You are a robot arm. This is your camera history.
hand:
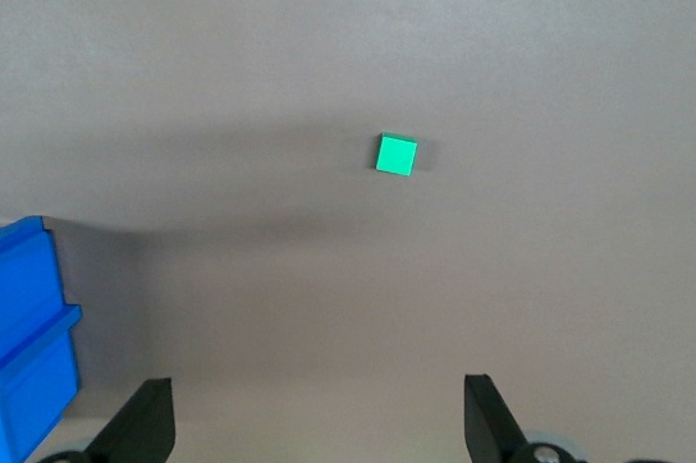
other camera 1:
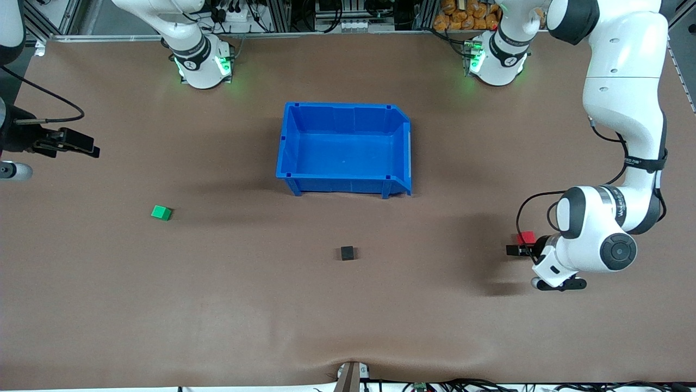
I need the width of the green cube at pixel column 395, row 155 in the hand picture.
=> approximately 3.8 cm
